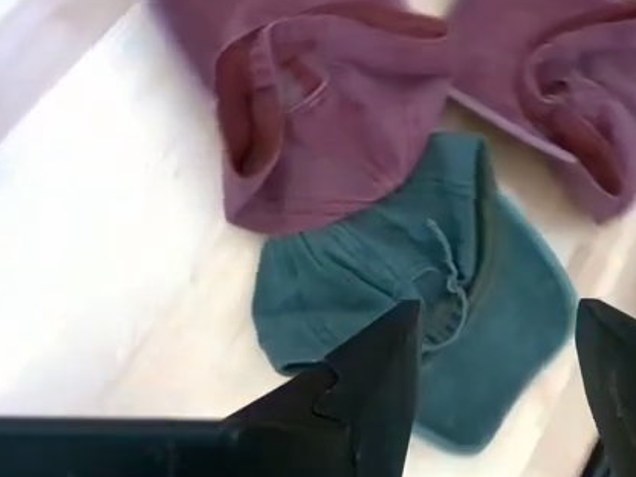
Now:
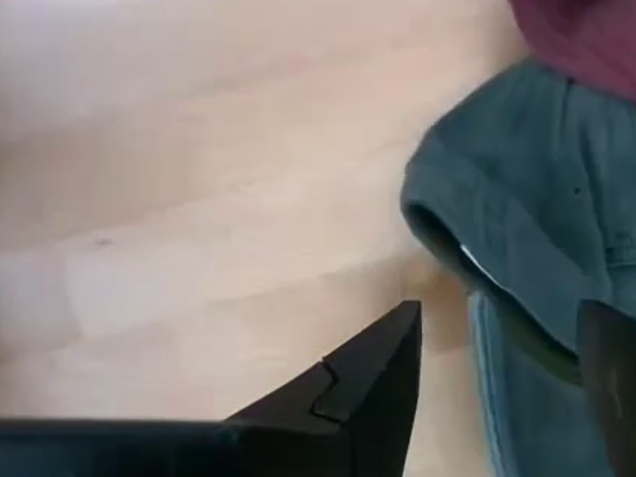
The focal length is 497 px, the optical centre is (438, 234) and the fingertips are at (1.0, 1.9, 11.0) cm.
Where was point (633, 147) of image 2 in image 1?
[355, 239]
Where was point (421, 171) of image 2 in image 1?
[272, 345]
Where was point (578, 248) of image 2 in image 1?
[371, 305]
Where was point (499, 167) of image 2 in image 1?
[302, 297]
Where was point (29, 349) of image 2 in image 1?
out of view
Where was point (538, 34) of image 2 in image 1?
[264, 223]
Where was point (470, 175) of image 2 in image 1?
[292, 320]
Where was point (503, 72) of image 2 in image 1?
[262, 253]
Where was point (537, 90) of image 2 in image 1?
[289, 248]
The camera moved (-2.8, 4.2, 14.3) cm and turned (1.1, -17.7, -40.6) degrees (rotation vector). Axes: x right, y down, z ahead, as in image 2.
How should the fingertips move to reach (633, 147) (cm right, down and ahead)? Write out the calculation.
Same point in image 1: (355, 239)
Lens distortion: small
With the camera's turn undone = (355, 239) rotated by (-1.1, 17.7, 40.6) degrees = (511, 245)
Parallax in x = 511 - 633 = -122 px
Pixels from centre = 511 - 438 = 73 px
Depth = (focal length * move right - pixels from centre * move ahead) / parallax = (497 * (-2.8) - 73 * 14.3) / (-122) = (-1391.6 - 1043.9) / (-122) = -2435.5 / (-122) = 20.0 cm
Right of the camera = (x - centre x) * depth / focal length = (633 - 438) * 20.0 / 497 = 7.8 cm
Down from the camera = (y - centre y) * depth / focal length = (147 - 234) * 20.0 / 497 = -3.5 cm
Offset = (right, down, depth) - fingertips = (7.8, -3.5, 20.0) - (1.0, 1.9, 11.0) = (6.8, -5.4, 9.0) cm
Between the fingers? no
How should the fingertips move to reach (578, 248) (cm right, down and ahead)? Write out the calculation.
Same point in image 1: (371, 305)
Lens distortion: small
With the camera's turn undone = (371, 305) rotated by (-1.1, 17.7, 40.6) degrees = (480, 305)
Parallax in x = 480 - 578 = -98 px
Pixels from centre = 480 - 438 = 42 px
Depth = (focal length * move right - pixels from centre * move ahead) / parallax = (497 * (-2.8) - 42 * 14.3) / (-98) = (-1391.6 - 600.6) / (-98) = -1992.2 / (-98) = 20.3 cm
Right of the camera = (x - centre x) * depth / focal length = (578 - 438) * 20.3 / 497 = 5.7 cm
Down from the camera = (y - centre y) * depth / focal length = (248 - 234) * 20.3 / 497 = 0.6 cm
Offset = (right, down, depth) - fingertips = (5.7, 0.6, 20.3) - (1.0, 1.9, 11.0) = (4.7, -1.3, 9.3) cm
Between the fingers? no
